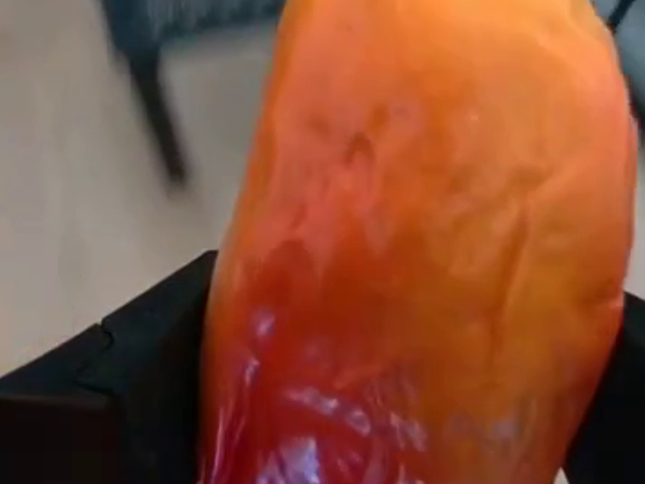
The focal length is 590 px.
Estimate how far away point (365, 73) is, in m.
0.069
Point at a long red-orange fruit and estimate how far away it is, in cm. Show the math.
Position in the image: (415, 305)
Endpoints: (246, 177), (630, 229)
Apparent size = √((630 − 246)² + (229 − 177)²) = 388 px
Actual size ≈ 4.7 cm
Depth = focal length × actual size / apparent size = 590 × 4.7 / 388 = 7.1 cm
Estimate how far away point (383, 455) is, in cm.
6.7
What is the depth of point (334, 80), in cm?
7.0
